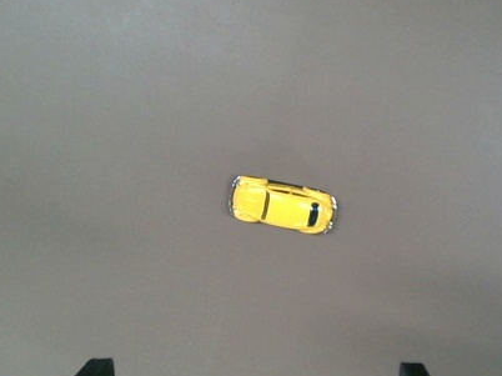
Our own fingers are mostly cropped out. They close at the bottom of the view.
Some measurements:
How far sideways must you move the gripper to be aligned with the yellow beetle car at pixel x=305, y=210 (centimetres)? 2.7 cm right, approximately.
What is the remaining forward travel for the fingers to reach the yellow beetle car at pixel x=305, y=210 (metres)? About 0.330 m along the axis.
